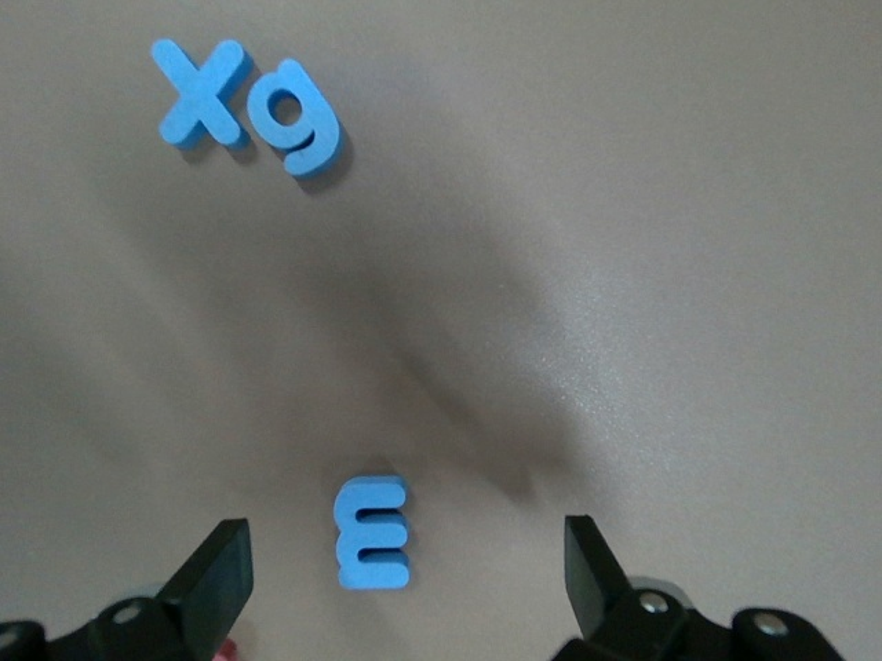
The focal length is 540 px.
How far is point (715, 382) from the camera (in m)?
0.179
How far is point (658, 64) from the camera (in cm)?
17.1
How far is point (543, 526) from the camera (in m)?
0.184
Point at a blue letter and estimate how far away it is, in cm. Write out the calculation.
Pixel: (372, 558)
Edge pixels: (369, 476), (372, 588)
Span in pixels = sqrt((372 - 369)^2 + (588 - 476)^2) = 112 px
Physical span ≈ 3.8 cm
Depth = focal length * physical span / span in pixels = 540 * 3.8 / 112 = 18.3 cm
